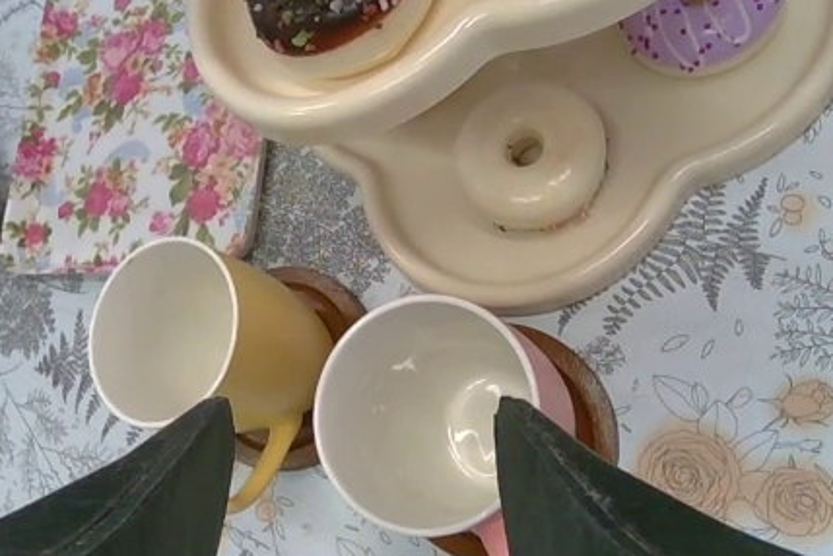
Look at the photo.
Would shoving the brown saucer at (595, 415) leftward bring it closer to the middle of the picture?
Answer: yes
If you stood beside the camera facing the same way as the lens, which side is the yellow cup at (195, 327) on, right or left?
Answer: left
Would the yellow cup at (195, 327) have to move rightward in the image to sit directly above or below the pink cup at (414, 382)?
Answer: yes
